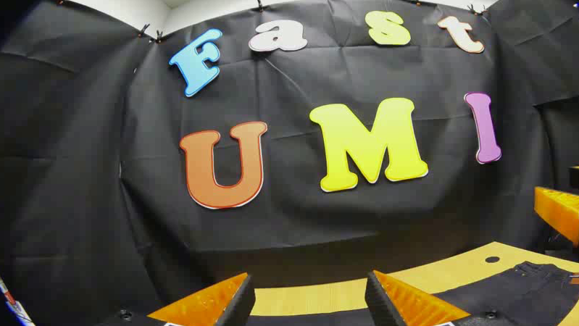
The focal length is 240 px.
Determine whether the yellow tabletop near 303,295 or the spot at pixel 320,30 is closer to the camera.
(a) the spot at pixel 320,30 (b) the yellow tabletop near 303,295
b
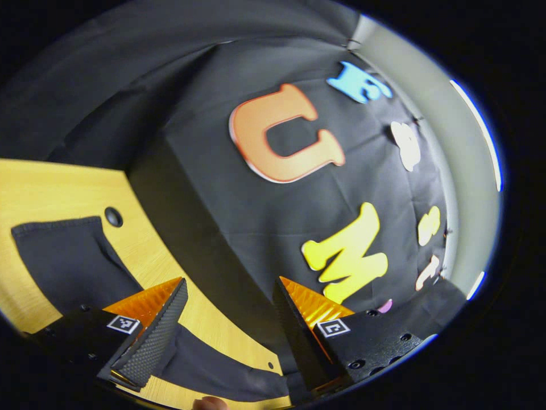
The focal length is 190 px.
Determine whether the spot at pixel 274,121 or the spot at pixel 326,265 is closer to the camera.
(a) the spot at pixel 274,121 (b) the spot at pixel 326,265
a
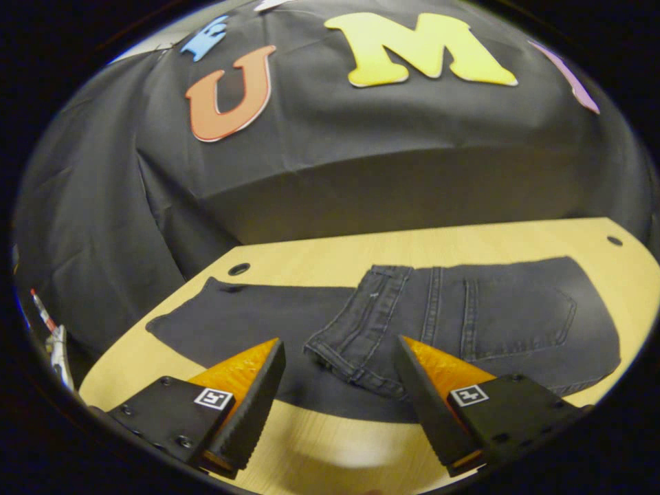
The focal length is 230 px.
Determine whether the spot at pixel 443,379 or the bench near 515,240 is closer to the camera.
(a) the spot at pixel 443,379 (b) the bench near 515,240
a
